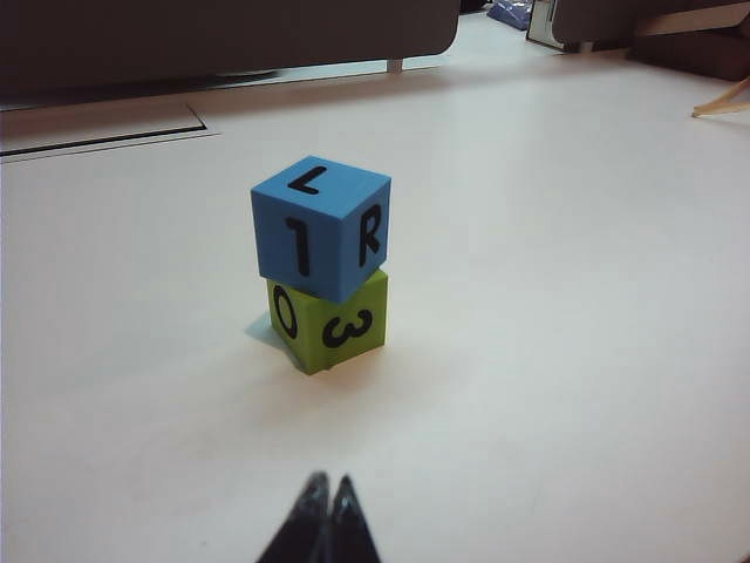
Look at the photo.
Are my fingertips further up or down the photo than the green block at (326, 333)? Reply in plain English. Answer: The fingertips are further down in the photo.
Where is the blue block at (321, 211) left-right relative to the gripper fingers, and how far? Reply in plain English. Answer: For the blue block at (321, 211): 2.1 centimetres to the left.
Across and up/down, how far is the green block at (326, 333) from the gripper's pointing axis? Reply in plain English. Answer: To center the green block at (326, 333) on the tool axis, the gripper moves 2.4 centimetres to the left and 8.1 centimetres down.
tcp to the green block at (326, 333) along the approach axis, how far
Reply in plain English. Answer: Roughly 16.9 centimetres.
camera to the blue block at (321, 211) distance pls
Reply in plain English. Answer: 23.8 centimetres from the camera.
